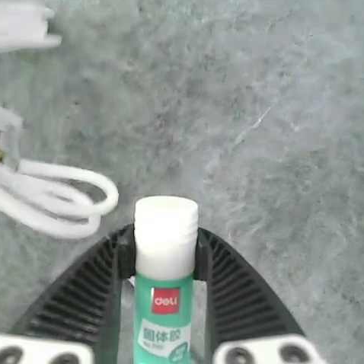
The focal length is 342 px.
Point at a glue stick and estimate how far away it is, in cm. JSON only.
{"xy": [165, 219], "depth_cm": 11.4}
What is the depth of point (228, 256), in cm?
11.2
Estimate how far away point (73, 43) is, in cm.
24.1
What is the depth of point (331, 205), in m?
0.240
